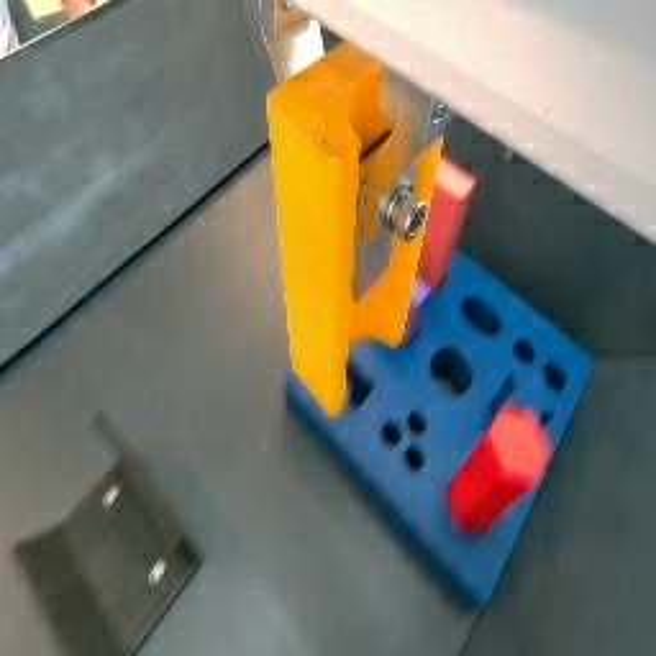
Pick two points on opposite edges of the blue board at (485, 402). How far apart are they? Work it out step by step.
True size ≈ 24.2 cm
Edge pixels: (375, 499), (562, 335)
Size in the image = √((562 - 375)² + (499 - 335)²) = 249 px
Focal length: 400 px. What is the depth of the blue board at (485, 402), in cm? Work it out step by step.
Distance = focal length × true size / size in the image = 400 × 24.2 / 249 = 38.9 cm
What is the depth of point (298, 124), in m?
0.105
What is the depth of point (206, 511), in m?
0.392
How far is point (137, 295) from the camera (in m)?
0.498
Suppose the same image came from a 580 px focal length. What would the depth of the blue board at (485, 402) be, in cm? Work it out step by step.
Distance = focal length × true size / size in the image = 580 × 24.2 / 249 = 56.4 cm
